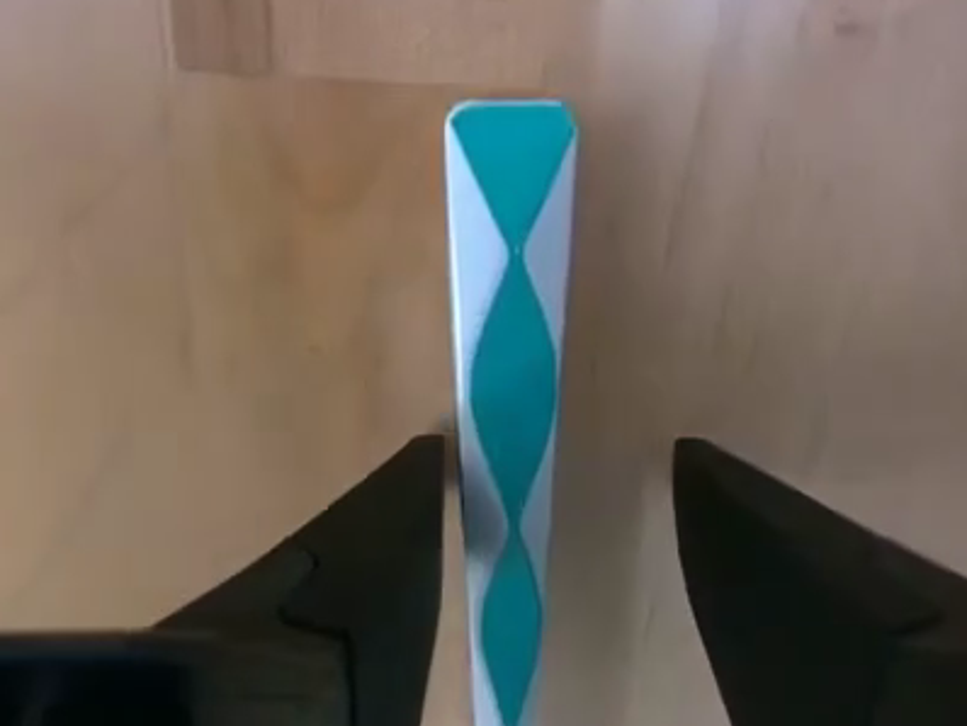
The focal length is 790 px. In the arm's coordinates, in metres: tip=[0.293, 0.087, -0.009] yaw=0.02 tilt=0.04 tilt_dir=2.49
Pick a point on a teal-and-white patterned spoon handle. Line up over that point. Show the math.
Teal-and-white patterned spoon handle: at (509, 450)
Where the gripper would land: (563, 469)
Error right in the picture: about -0.007 m
Error up in the picture: about 0.009 m
Picture right, in the arm's axes = (cos(yaw), sin(yaw)) = (cos(0.02), sin(0.02)) = (1.000, 0.020)
Picture up, in the arm's axes = (-sin(yaw), cos(yaw)) = (-0.020, 1.000)
Move = error right * picture right + error up * picture up = -0.007 * (1.000, 0.020) + 0.009 * (-0.020, 1.000) = (-0.007, 0.009) m
Target = tip + move = (0.293, 0.087) + (-0.007, 0.009) = (0.286, 0.096) m
Length of the move = sqrt((-0.007)^2 + 0.009^2) = 0.011 m
Lined up to begin with (within 0.02 m)? 0.011 < 0.02, so yes
